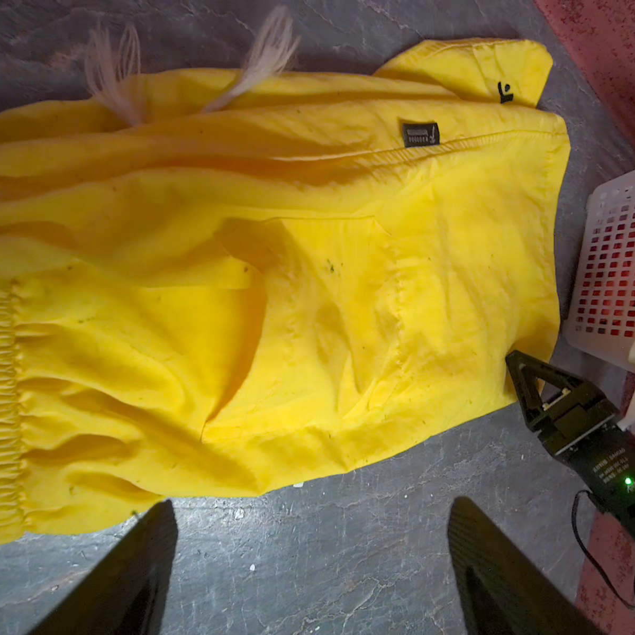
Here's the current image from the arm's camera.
For the yellow shorts near (303,307) versus the small dark sewn label in the camera frame, the vertical direction is down.
In this picture, the small dark sewn label is positioned, with respect to the yellow shorts near (303,307), to the right.
